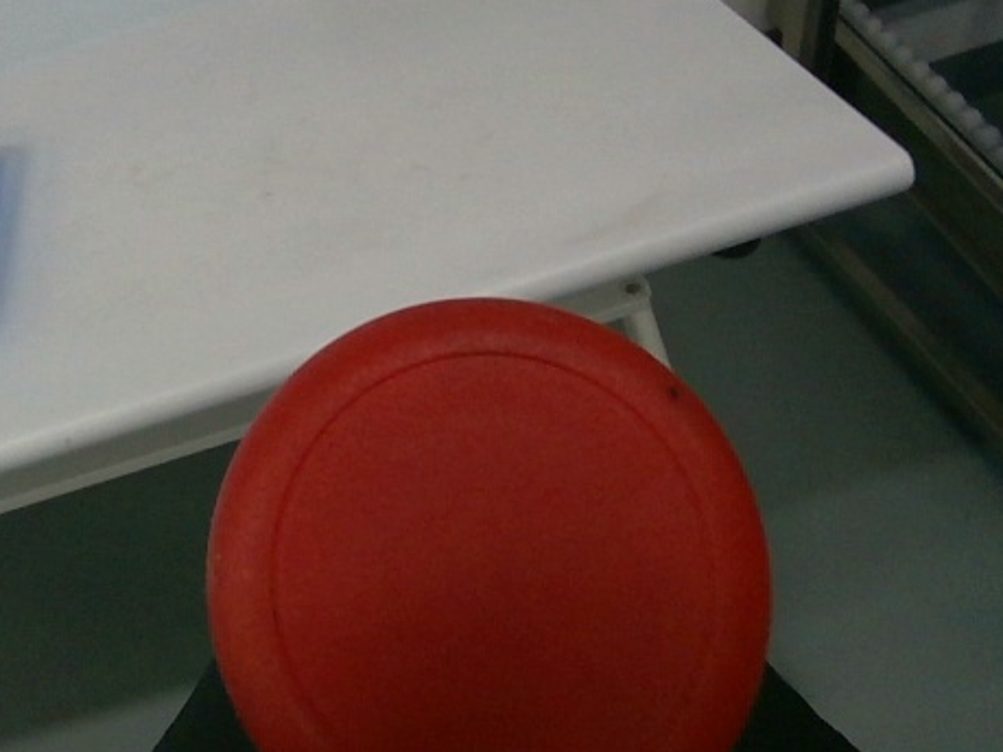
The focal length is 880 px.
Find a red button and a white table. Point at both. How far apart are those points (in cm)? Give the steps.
Red button: at (488, 573), depth ~ 6.0 cm
White table: at (376, 136), depth ~ 60.4 cm
Difference across the image ~ 15.1 cm
Depth difference = 60.4 - 6.0 = 54.4 cm
Straight-line distance = sqrt(difference across the image**2 + depth difference**2) = sqrt(15.1**2 + 54.4**2) = 56.5 cm
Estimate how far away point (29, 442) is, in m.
0.47
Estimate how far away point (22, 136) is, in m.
0.72
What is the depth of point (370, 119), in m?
0.62
